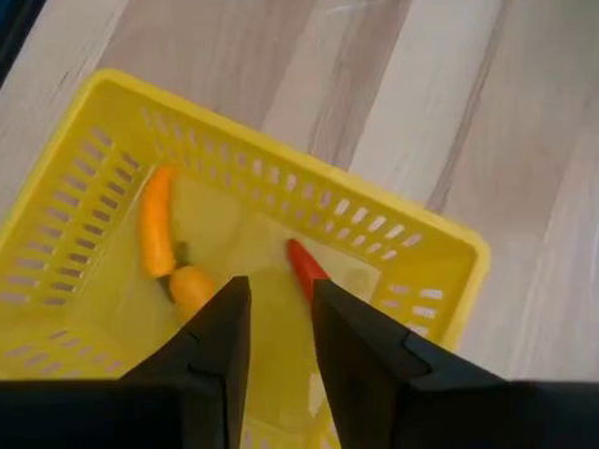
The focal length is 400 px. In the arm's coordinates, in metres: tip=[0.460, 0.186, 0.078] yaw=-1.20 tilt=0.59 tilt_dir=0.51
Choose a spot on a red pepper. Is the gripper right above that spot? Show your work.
Red pepper: pixel (308, 270)
Where the gripper would land: (283, 304)
Gap right in the image ≈ 0.011 m
Gap up in the image ≈ 0.014 m
Image right, in the arm's axes = (cos(yaw), sin(yaw)) = (cos(-1.20), sin(-1.20)) = (0.362, -0.932)
Image up, in the arm's axes = (-sin(yaw), cos(yaw)) = (0.932, 0.362)
Move = gap right × image right + gap up × image up = 0.011 × (0.362, -0.932) + 0.014 × (0.932, 0.362) = (0.017, -0.005) m
Target = tip + move = (0.460, 0.186) + (0.017, -0.005) = (0.477, 0.181) m
Length of the move = √(0.017² + (-0.005)²) = 0.018 m
Lined up (within 0.02 m)? 0.018 < 0.02, so yes
